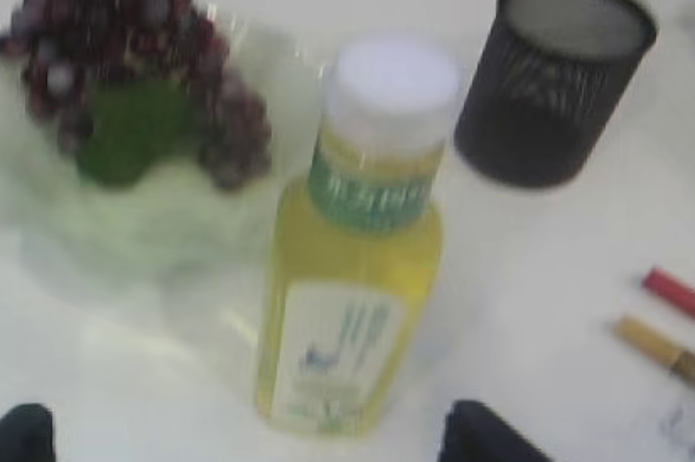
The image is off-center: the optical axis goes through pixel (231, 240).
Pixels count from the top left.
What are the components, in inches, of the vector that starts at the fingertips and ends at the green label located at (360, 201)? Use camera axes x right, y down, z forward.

1.5, -1.7, 5.7

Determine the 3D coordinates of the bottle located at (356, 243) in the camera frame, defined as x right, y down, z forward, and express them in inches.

1.6, 0.0, 10.9

